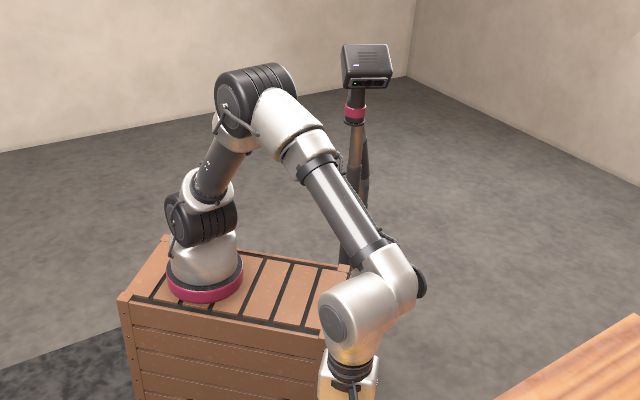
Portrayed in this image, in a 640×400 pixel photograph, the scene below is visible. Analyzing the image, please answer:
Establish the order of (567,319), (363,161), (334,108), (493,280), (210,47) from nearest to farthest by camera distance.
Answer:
(363,161) < (567,319) < (493,280) < (210,47) < (334,108)

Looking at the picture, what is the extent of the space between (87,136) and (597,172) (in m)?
3.444

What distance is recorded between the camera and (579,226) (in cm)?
326.3

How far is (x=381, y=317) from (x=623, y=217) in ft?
10.344

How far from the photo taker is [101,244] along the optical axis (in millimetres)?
2876

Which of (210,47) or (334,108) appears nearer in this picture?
(210,47)

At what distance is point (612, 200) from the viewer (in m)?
3.537

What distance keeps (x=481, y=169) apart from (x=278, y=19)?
6.092 feet

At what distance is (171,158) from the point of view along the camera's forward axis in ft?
12.089

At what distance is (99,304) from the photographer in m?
2.510

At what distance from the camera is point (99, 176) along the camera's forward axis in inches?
135.53

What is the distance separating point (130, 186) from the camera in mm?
3364

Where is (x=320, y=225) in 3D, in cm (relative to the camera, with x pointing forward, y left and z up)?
(312.8, -0.3, -13.9)

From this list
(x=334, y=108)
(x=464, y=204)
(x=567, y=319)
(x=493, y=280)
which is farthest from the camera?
(x=334, y=108)

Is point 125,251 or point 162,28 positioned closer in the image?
point 125,251

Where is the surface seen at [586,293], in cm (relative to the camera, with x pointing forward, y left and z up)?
(275.8, -128.1, -45.0)

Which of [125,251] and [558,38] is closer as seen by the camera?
[125,251]

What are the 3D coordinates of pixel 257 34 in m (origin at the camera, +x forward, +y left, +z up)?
(4.242, 0.462, 1.224)

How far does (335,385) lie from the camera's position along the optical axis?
0.785m

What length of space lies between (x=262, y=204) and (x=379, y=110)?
1678 millimetres

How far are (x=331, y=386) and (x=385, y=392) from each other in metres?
1.492

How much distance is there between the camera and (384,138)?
4117mm

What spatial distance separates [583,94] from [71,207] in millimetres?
3303
